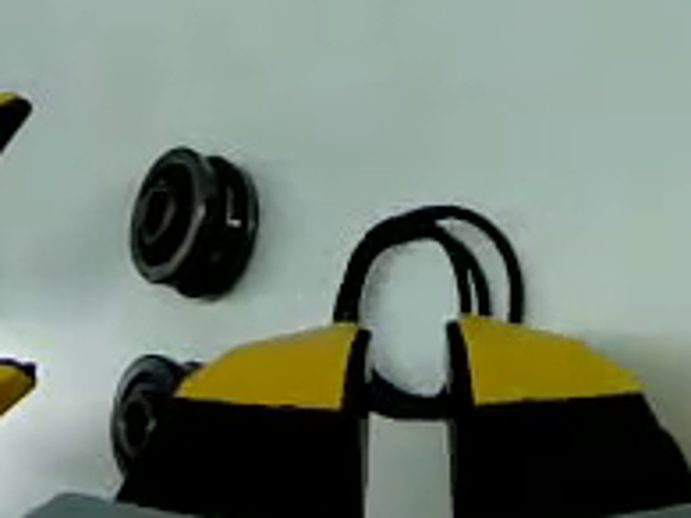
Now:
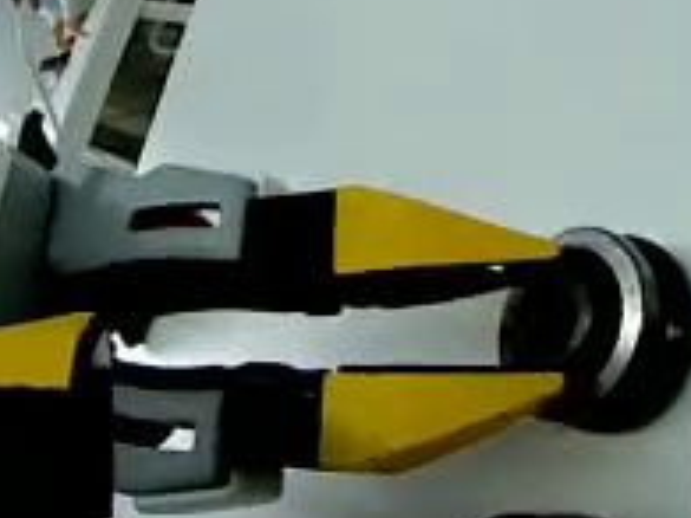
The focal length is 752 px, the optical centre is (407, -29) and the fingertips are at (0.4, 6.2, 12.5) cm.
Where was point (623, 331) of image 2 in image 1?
[193, 218]
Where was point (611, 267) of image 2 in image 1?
[191, 172]
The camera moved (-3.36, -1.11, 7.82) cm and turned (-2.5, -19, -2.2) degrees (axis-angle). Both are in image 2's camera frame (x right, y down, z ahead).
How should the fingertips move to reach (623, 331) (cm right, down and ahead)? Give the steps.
In image 1: (193, 218)
Lens distortion: too large to triangulate
Depth ≈ 12.2 cm
Right of the camera ≈ 3.9 cm
Down from the camera ≈ 6.6 cm
Offset = (right, down, depth) − fingertips = (3.9, 6.6, 12.2) − (0.4, 6.2, 12.5) = (3.5, 0.4, -0.3) cm
If I closed now, would that point be between the fingertips? maybe
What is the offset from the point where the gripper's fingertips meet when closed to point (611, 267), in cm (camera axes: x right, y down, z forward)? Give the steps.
In image 1: (191, 172)
Lens distortion: too large to triangulate
Depth ≈ 13.2 cm
Right of the camera ≈ 3.9 cm
Down from the camera ≈ 5.7 cm
Offset = (right, down, depth) − fingertips = (3.9, 5.7, 13.2) − (0.4, 6.2, 12.5) = (3.5, -0.5, 0.7) cm
If I closed now, would that point be between the fingertips? maybe
